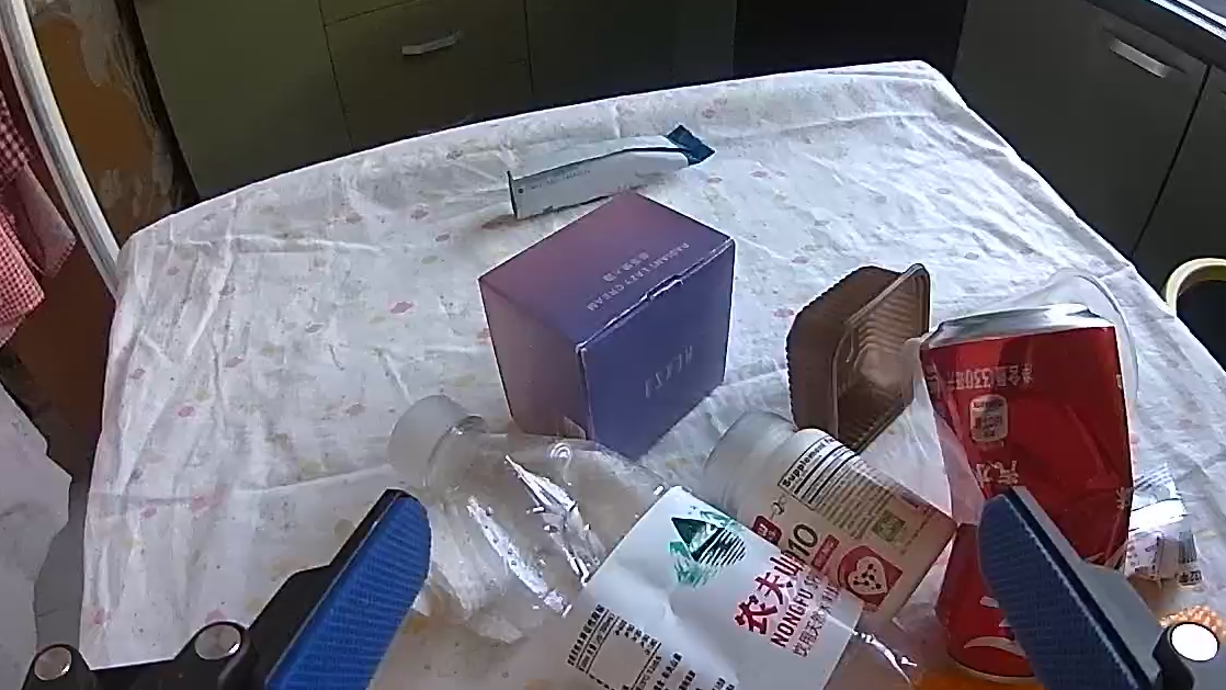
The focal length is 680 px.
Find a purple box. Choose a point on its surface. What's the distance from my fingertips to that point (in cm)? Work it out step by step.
Where the fingertips would meet: at (692, 490), depth ≈ 13.1 cm
Purple box: at (614, 314), depth ≈ 21.0 cm
Forward = object depth − fingertip depth = 21.0 − 13.1 = 7.9 cm
Right of the fingertips ≈ -2.5 cm
Down from the fingertips ≈ -3.5 cm
Total distance = √(forward² + right² + down²) = √(7.9² + (-2.5)² + (-3.5)²) = 9.0 cm
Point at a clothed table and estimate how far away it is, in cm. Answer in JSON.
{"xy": [261, 360], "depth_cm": 29.1}
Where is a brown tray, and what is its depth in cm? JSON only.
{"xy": [861, 348], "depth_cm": 23.9}
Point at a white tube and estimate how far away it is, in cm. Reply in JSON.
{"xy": [591, 167], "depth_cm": 37.4}
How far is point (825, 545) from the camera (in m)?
0.198
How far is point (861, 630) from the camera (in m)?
0.160
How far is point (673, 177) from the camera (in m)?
0.409
